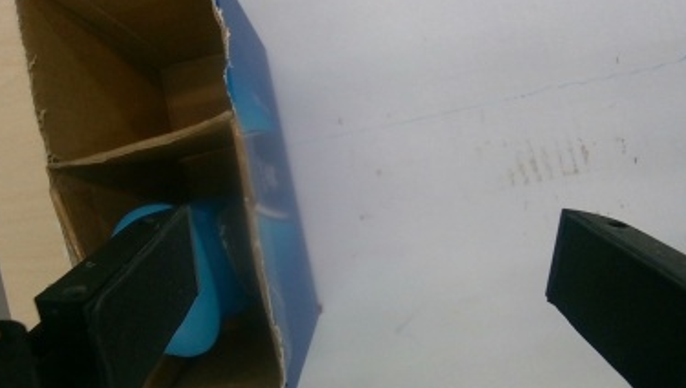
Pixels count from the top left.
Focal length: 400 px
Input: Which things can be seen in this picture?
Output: Gripper jaws, an open cardboard box, a blue object
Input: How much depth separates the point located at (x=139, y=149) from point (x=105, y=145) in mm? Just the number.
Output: 36
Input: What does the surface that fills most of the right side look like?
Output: White, with a few dark smudges
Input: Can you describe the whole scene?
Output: Two black gripper jaws reach in from the left and right sides of the view. On the left, an open cardboard box with a blue outer side is split into compartments, and a smooth bright blue object sits inside it. The rest of the view is mostly a plain white surface with a few smudges and a faint line, with a strip of light wood-coloured surface at the far left.
